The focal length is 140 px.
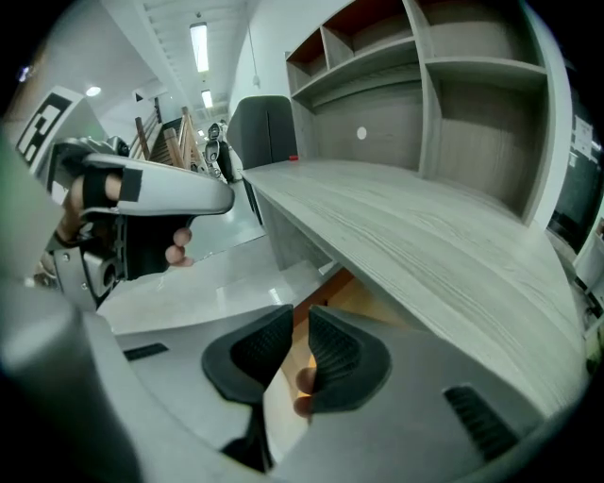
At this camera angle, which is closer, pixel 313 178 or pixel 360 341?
pixel 360 341

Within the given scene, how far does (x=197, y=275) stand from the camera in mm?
824

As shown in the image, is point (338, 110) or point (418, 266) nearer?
point (418, 266)

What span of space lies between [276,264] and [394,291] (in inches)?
40.56

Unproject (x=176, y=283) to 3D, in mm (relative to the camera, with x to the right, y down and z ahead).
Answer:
(-857, 317, 764)

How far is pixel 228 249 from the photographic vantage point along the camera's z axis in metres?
0.85

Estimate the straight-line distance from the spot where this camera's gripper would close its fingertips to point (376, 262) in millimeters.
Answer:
70

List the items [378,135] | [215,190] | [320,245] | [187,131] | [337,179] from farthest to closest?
[187,131] > [378,135] > [337,179] > [320,245] > [215,190]

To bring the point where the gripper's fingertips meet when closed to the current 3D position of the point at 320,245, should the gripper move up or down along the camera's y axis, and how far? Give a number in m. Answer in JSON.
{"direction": "up", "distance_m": 0.045}

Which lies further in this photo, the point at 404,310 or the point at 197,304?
the point at 197,304

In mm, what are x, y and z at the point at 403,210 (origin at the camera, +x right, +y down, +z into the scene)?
(119, -31, 143)

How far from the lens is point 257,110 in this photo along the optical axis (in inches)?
22.46

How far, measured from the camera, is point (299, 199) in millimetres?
205

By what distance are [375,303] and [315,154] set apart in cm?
77.9

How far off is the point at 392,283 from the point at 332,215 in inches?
3.76

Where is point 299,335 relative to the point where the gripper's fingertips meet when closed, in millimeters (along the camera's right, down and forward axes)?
(5, 102, 92)

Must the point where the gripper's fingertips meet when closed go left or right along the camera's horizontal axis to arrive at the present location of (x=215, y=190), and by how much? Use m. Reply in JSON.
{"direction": "left", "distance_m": 0.050}

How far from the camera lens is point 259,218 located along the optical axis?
3.426ft

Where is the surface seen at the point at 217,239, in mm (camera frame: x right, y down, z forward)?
(-624, 13, 975)

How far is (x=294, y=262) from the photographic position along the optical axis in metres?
1.03

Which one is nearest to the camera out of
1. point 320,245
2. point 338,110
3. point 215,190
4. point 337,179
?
point 215,190

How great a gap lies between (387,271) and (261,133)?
86.1 cm

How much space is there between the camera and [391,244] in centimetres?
10.2

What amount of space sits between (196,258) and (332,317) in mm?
1024

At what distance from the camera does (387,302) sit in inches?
2.88

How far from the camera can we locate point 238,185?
2.45 metres

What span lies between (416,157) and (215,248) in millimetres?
1125
